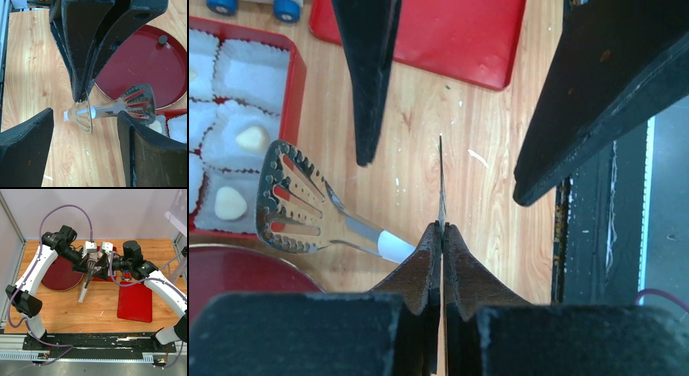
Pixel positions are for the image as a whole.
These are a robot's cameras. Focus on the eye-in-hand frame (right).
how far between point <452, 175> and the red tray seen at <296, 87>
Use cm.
Around 20.0 centimetres.
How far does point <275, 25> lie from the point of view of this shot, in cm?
About 38.3 centimetres.
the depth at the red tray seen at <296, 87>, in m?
Maybe 0.353 metres.
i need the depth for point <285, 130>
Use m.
Its depth is about 0.335 metres.
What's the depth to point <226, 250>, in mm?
Somewhere near 362 millimetres.
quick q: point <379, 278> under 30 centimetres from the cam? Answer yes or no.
No.
